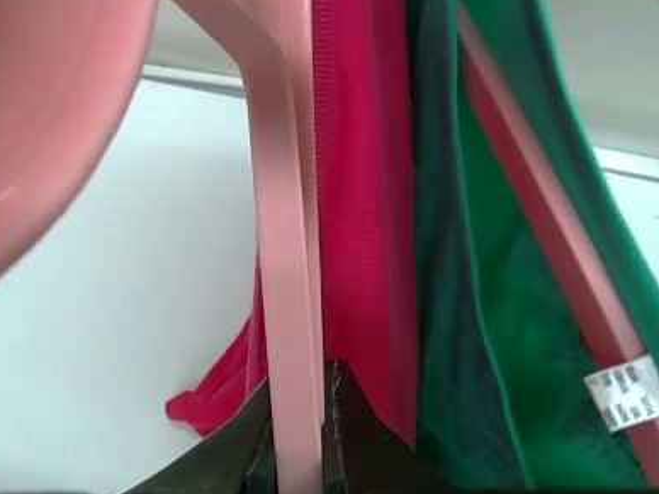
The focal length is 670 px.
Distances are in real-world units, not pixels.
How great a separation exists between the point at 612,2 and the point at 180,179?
49.0 cm

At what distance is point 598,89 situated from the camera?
0.688 m

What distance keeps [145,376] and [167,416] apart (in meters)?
0.043

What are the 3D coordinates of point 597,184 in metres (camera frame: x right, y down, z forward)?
(0.073, -0.017, 0.183)

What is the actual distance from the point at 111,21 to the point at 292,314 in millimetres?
48

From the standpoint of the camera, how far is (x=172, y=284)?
0.623 m

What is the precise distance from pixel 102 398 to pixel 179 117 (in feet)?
0.954

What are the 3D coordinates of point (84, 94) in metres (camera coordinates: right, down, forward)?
(-0.024, -0.015, 0.068)

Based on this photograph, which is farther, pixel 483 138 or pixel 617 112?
pixel 617 112

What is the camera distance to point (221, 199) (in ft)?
2.153

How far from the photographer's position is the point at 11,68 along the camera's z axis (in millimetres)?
62

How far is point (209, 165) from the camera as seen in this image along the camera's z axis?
67.2 cm

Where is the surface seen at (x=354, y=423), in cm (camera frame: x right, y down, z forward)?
(0.4, 2.7, 10.1)

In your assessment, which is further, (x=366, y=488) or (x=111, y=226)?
(x=111, y=226)

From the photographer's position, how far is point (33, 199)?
0.063 m

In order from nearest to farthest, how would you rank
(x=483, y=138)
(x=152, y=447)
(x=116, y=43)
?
(x=116, y=43) < (x=483, y=138) < (x=152, y=447)

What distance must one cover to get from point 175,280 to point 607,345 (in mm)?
496

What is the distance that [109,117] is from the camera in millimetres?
69

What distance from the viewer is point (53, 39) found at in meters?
0.065

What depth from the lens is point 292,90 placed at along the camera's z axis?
10.5 cm

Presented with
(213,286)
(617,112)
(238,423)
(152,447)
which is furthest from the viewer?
(617,112)

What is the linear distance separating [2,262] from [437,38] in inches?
6.03

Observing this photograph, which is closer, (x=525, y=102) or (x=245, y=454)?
(x=245, y=454)
